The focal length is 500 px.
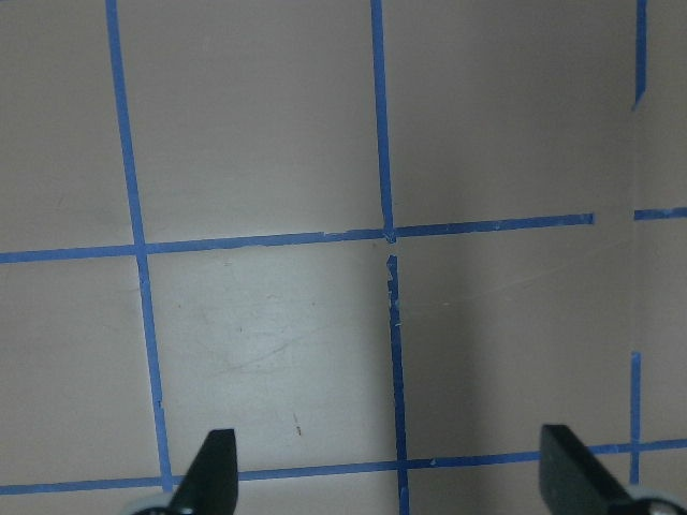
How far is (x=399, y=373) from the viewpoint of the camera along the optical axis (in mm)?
497

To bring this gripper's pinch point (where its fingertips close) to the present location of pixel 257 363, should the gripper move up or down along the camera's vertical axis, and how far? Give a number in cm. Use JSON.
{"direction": "down", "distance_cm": 4.5}

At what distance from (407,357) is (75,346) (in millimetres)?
326

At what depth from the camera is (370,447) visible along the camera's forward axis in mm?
507

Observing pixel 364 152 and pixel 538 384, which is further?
pixel 538 384

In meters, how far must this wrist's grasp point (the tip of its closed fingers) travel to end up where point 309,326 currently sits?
0.333

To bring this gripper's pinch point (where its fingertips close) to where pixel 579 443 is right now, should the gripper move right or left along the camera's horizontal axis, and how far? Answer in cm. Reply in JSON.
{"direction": "right", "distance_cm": 4.9}

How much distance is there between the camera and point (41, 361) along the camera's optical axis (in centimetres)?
48.9

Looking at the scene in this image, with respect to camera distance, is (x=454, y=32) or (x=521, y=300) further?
(x=521, y=300)

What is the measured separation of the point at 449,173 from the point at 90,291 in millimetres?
362

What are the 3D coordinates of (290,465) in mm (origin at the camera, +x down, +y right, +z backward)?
(210, -57, -508)

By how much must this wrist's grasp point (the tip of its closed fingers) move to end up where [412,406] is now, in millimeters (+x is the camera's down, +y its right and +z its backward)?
(90, 54, -342)

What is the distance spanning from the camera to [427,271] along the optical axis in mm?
484

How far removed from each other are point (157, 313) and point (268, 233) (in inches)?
5.32

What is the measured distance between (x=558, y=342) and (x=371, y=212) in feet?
0.745

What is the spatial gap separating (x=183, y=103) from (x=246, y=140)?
66mm

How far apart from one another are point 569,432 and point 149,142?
0.437 m

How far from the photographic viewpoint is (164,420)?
49.9cm

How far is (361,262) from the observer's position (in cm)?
48.2

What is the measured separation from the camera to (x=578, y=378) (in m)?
0.500

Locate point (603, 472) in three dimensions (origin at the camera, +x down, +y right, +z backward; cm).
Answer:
(5.0, 6.0, -11.6)

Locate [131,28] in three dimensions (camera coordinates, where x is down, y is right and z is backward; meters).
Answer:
(-0.209, -0.194, -0.449)

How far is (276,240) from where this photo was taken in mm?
477

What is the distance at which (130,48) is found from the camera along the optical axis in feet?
1.481
